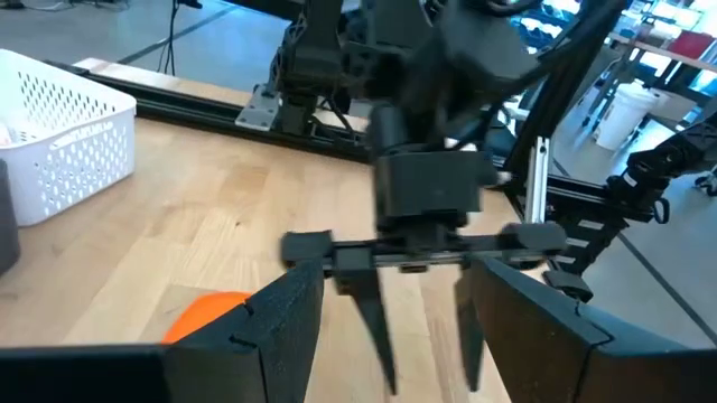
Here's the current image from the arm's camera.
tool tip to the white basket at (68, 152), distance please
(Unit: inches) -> 14
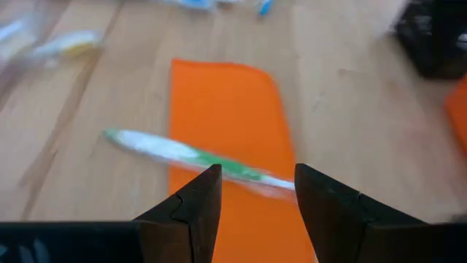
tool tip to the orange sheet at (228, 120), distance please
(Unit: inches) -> 4
